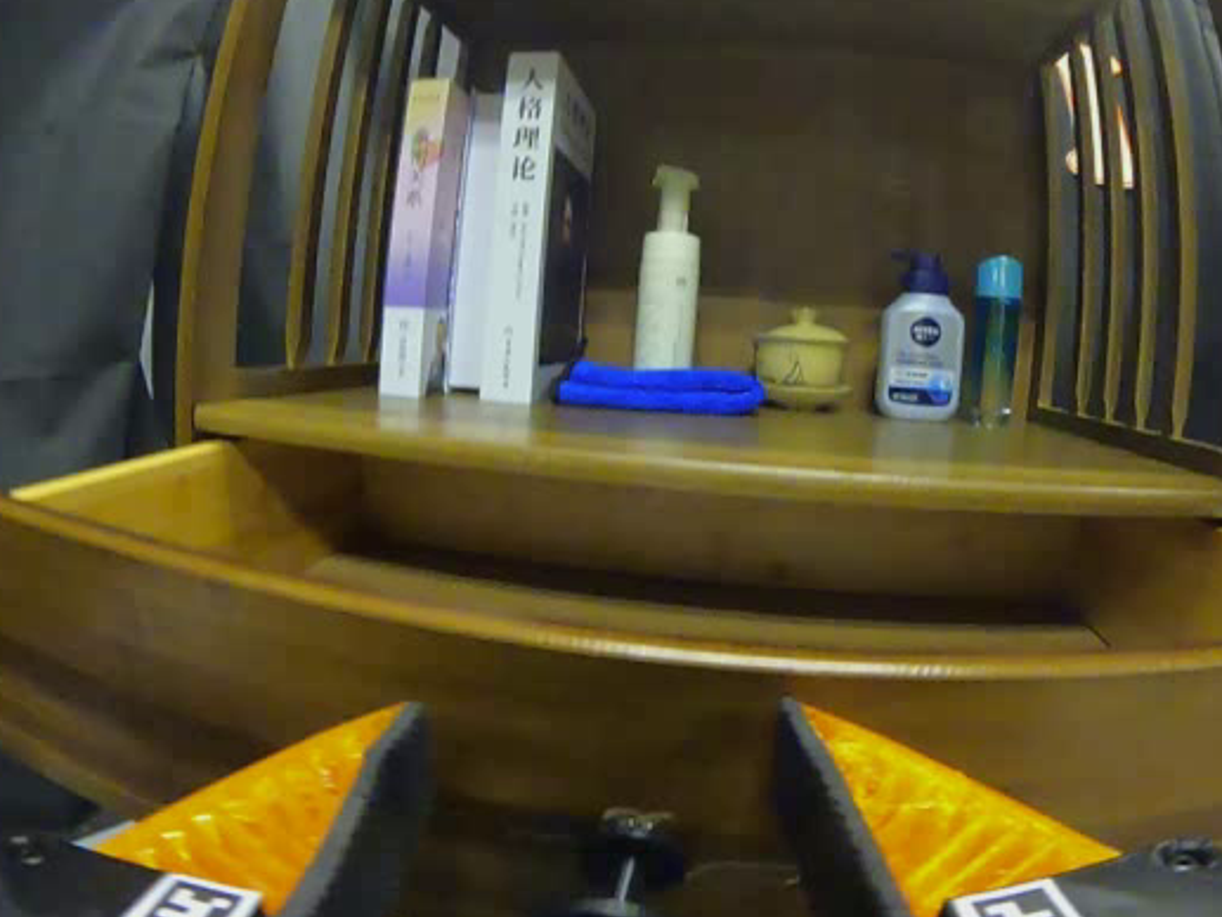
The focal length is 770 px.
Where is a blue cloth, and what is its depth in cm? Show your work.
Pixel: (613, 388)
Endpoints: (559, 384), (762, 394)
Apparent size = √((762 − 559)² + (394 − 384)²) = 203 px
True size ≈ 13.3 cm
Distance = focal length × true size / apparent size = 770 × 13.3 / 203 = 50.4 cm
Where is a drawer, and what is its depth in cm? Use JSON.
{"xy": [223, 589], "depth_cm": 17.0}
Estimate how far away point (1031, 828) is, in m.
0.09
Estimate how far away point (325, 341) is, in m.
0.50
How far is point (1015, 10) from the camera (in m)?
0.47
